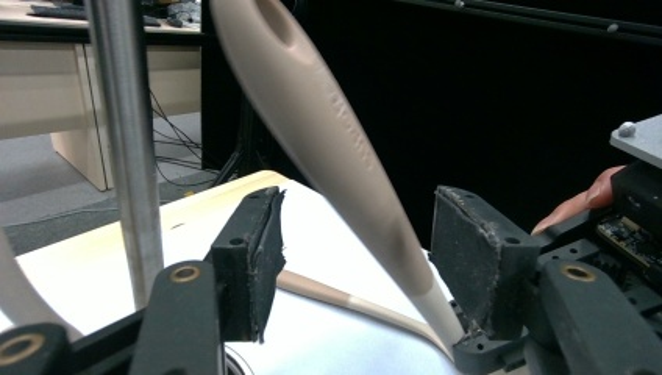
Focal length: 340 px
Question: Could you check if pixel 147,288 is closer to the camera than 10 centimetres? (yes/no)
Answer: No.

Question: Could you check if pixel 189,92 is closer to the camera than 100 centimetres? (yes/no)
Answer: No.

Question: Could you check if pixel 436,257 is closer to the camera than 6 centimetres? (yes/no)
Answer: No.

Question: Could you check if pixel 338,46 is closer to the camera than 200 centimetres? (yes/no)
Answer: Yes.

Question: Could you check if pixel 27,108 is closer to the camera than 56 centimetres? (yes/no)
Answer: No.

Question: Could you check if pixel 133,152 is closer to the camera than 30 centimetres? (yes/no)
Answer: Yes.

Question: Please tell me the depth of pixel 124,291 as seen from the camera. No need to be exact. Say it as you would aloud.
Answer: Thirty-seven centimetres.

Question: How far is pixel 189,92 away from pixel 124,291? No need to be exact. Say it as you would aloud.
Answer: One hundred fifty-three centimetres.

